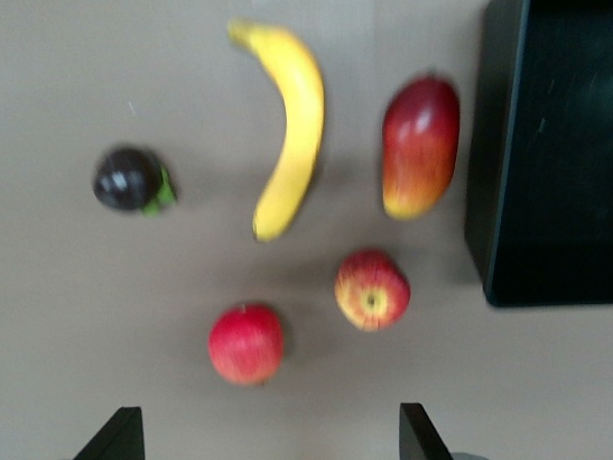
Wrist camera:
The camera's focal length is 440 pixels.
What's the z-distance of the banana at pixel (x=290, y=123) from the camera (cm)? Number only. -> 37.2
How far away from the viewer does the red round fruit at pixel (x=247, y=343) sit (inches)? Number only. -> 16.3
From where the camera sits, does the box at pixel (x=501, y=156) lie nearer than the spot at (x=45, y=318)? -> Yep.
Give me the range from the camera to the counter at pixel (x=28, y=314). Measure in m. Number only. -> 0.490
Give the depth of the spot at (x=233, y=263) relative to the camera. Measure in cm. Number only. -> 45.3
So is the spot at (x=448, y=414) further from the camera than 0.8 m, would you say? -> Nope.
